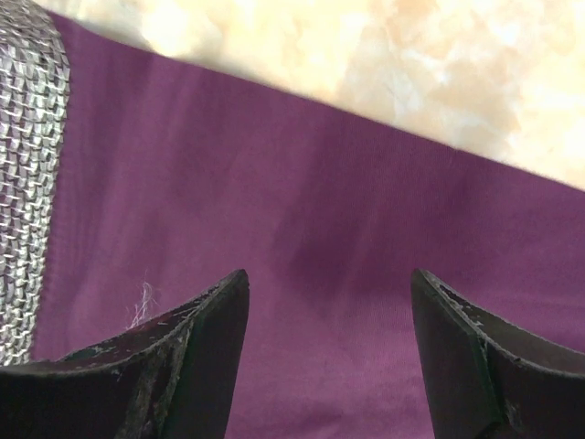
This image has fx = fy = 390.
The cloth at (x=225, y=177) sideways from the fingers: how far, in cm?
left by 4.1
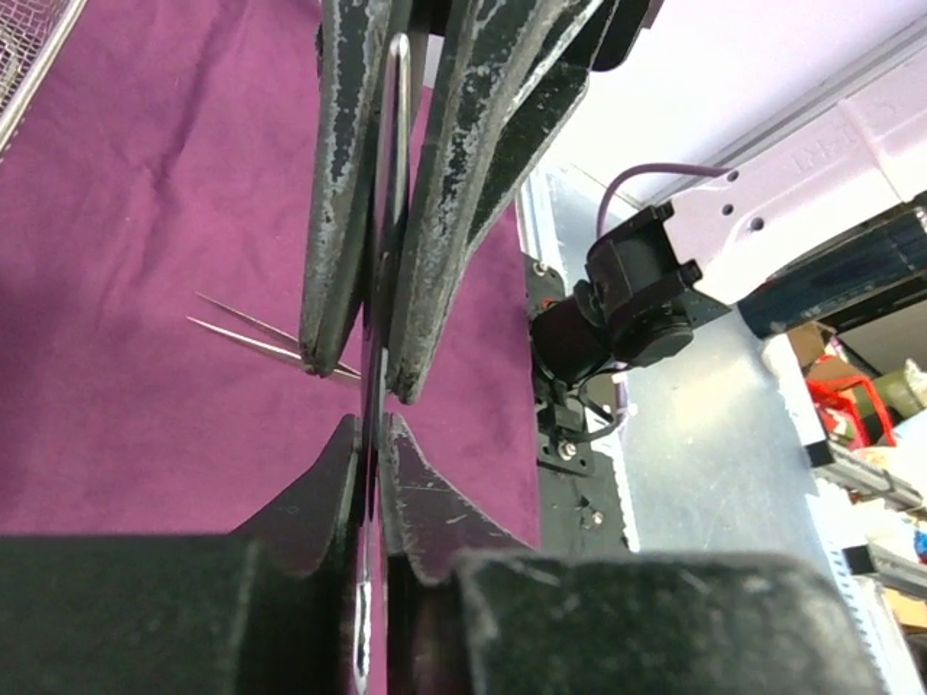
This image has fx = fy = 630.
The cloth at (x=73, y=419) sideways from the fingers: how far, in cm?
left by 13.4
